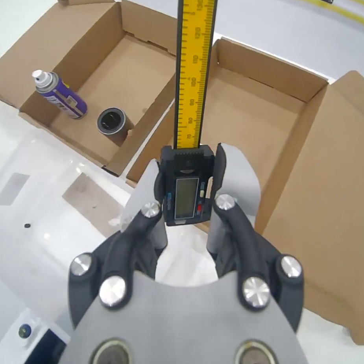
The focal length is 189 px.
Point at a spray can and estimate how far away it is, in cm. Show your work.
Location: (60, 96)
Edge pixels: (35, 71), (81, 117)
Apparent span = √((81 − 35)² + (117 − 71)²) = 65 px
Actual span ≈ 11.3 cm
Distance from the camera = focal length × actual span ÷ apparent span = 189 × 11.3 ÷ 65 = 32.9 cm
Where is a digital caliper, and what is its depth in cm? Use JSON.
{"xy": [191, 62], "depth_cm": 8.8}
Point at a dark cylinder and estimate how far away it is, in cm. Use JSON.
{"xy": [112, 121], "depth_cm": 32.6}
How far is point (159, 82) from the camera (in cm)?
40.2
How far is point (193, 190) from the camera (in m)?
0.12
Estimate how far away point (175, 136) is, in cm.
10.7
